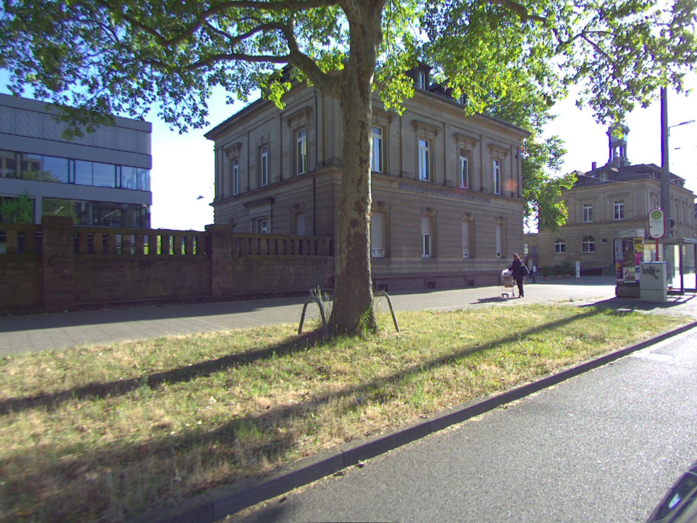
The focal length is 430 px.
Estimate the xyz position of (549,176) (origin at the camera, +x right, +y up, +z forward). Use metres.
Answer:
(17.68, 7.24, 37.88)

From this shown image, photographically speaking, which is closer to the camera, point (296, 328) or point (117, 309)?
point (296, 328)

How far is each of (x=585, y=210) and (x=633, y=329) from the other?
159 feet

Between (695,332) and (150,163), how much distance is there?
157ft

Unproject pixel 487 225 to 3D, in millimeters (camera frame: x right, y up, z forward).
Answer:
(8245, 2051, 25515)

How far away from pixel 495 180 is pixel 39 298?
2385cm

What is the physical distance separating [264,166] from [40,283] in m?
14.0

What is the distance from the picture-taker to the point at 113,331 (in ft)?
28.7

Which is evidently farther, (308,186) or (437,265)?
(437,265)

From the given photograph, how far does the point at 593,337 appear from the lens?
25.9ft

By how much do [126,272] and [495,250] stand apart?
20.2m

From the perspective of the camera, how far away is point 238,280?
50.9 feet

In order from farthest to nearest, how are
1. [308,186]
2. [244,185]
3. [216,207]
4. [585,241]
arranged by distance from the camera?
[585,241] > [216,207] > [244,185] > [308,186]

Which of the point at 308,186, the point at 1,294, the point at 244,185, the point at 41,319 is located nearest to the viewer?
the point at 41,319

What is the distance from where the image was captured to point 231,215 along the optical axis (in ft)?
85.3

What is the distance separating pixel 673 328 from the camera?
9066mm

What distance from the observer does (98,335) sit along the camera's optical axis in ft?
27.3

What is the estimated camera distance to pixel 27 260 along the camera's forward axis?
11677 millimetres

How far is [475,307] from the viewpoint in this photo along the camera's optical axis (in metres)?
12.6

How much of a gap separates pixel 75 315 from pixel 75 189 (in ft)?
121

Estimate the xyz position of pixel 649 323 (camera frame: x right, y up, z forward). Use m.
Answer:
(6.92, -1.36, 9.90)

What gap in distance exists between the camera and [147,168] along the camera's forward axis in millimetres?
45903

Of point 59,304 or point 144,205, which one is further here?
point 144,205
